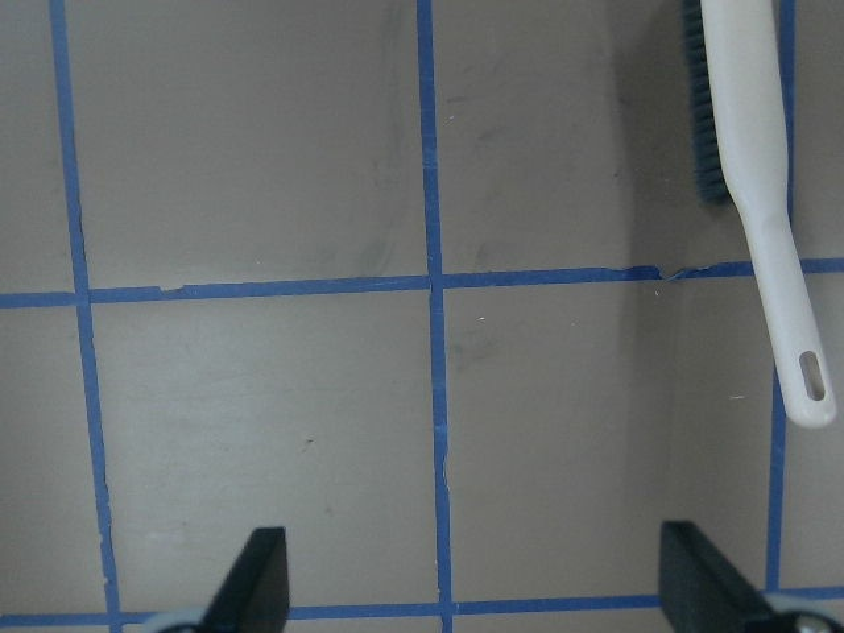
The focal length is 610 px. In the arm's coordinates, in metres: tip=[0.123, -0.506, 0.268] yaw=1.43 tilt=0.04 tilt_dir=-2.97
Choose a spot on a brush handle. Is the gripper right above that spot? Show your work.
Brush handle: at (793, 329)
Going straight down, the gripper lands at: (449, 380)
Error right in the image: about 0.192 m
Error up in the image: about 0.039 m
Image right, in the arm's axes = (cos(yaw), sin(yaw)) = (cos(1.43), sin(1.43)) = (0.140, 0.990)
Image up, in the arm's axes = (-sin(yaw), cos(yaw)) = (-0.990, 0.140)
Move = error right * image right + error up * image up = 0.192 * (0.140, 0.990) + 0.039 * (-0.990, 0.140) = (-0.012, 0.196) m
Target = tip + move = (0.123, -0.506) + (-0.012, 0.196) = (0.111, -0.310) m
Distance to move = sqrt((-0.012)^2 + 0.196^2) = 0.196 m
Lined up (within 0.02 m)? 0.196 >= 0.02, so no
